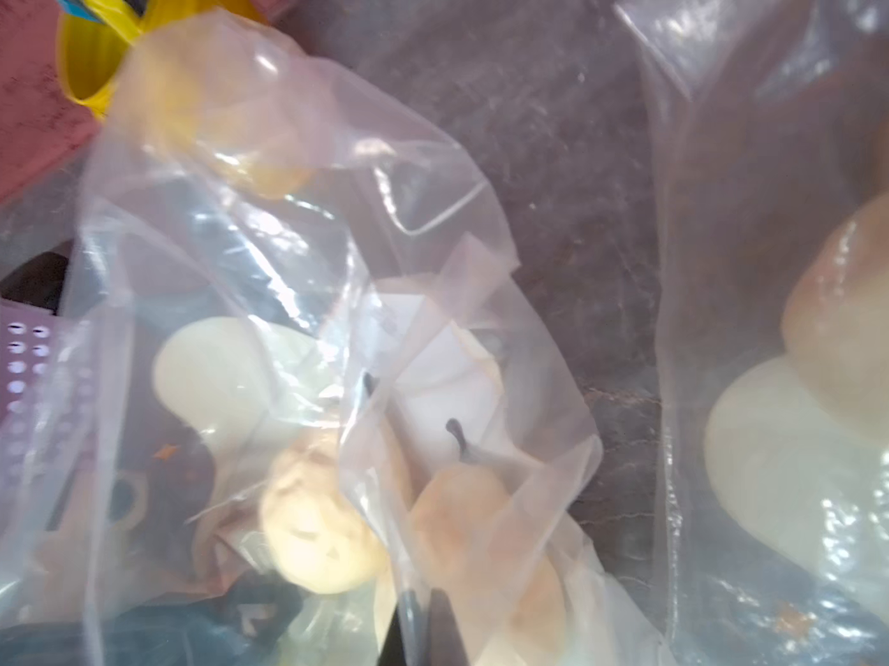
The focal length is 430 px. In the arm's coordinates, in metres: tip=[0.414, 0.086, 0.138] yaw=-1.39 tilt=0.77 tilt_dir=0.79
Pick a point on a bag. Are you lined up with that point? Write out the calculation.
Bag: at (841, 327)
Going straight down, the gripper lands at: (552, 528)
Offset right in the picture ~ 0.092 m
Offset up in the picture ~ 0.066 m
Picture right, in the arm's axes = (cos(yaw), sin(yaw)) = (cos(-1.39), sin(-1.39)) = (0.180, -0.984)
Picture up, in the arm's axes = (-sin(yaw), cos(yaw)) = (0.984, 0.180)
Move = offset right * picture right + offset up * picture up = 0.092 * (0.180, -0.984) + 0.066 * (0.984, 0.180) = (0.082, -0.079) m
Target = tip + move = (0.414, 0.086) + (0.082, -0.079) = (0.496, 0.007) m
Length of the move = sqrt(0.082**2 + (-0.079)**2) = 0.114 m
Lined up (within 0.02 m)? 0.114 >= 0.02, so no
